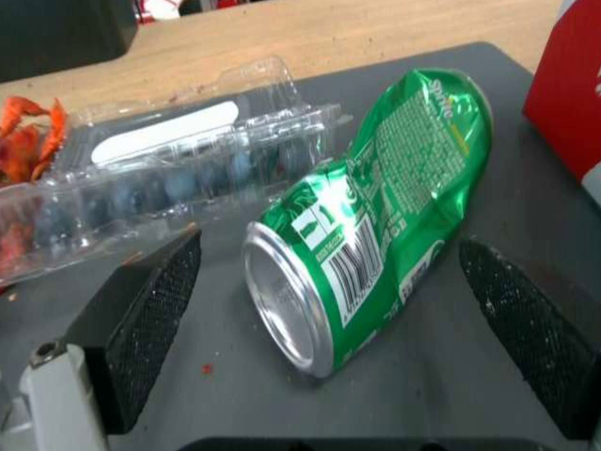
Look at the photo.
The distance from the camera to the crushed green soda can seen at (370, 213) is 5.5 inches.
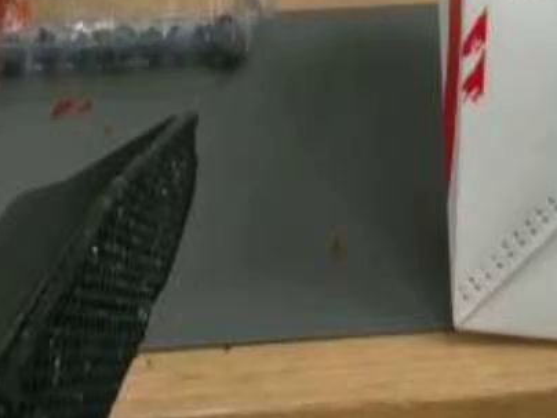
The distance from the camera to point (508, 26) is 7.3 inches.
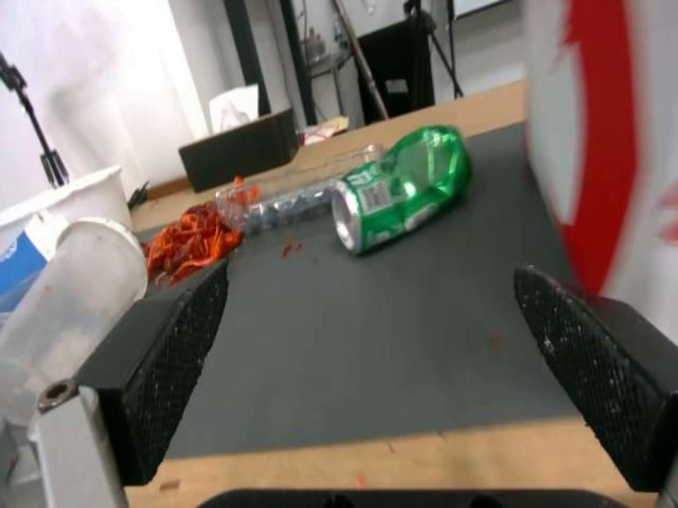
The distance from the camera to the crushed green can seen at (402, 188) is 13.3 inches.
